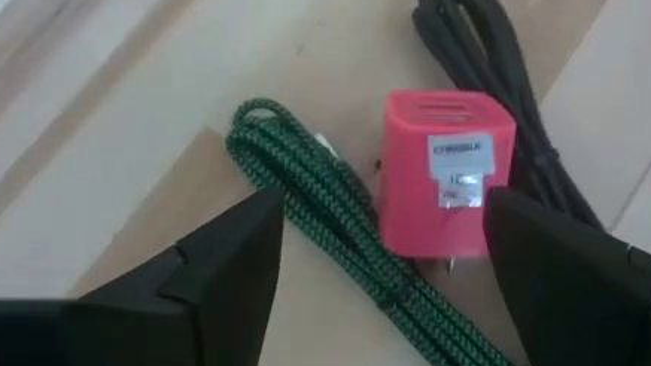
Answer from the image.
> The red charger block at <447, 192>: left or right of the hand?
right
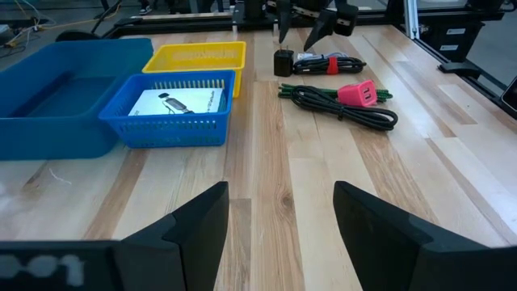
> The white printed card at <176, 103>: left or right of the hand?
left
